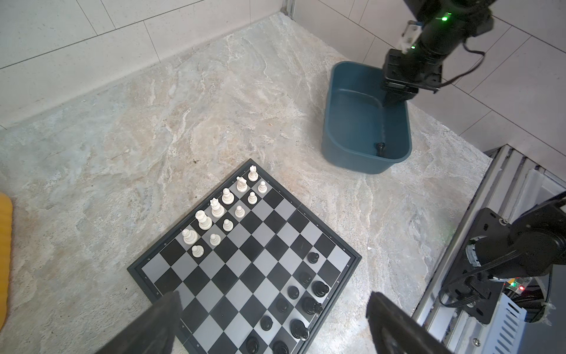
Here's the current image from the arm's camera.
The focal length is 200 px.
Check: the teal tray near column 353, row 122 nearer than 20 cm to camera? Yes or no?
no
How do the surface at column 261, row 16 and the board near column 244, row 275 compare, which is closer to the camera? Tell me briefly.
The board near column 244, row 275 is in front.
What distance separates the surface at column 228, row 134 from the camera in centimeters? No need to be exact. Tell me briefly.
42 cm from the camera.
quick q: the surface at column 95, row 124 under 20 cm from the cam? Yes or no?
no
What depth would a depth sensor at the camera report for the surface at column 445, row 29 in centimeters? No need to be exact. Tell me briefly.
Roughly 29 cm.
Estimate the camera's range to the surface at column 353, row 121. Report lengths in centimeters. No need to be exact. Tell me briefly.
47 cm.
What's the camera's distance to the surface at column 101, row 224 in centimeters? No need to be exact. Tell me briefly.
Close to 32 cm.
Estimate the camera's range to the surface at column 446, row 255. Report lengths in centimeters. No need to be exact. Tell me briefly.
The surface at column 446, row 255 sits about 35 cm away.
